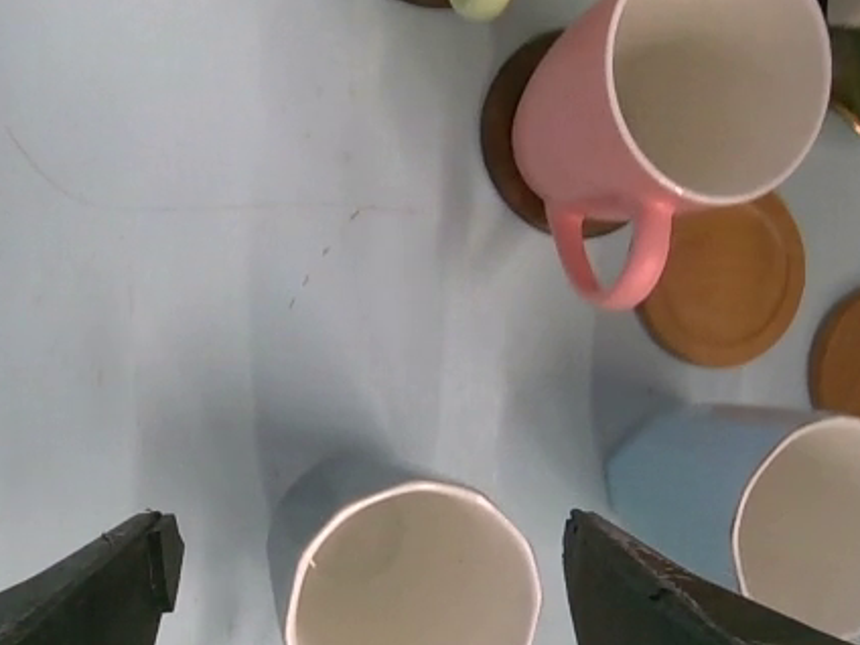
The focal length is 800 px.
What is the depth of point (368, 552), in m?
0.35
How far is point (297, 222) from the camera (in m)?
0.33
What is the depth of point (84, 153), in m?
0.31
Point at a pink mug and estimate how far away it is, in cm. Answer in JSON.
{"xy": [680, 100], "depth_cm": 31.3}
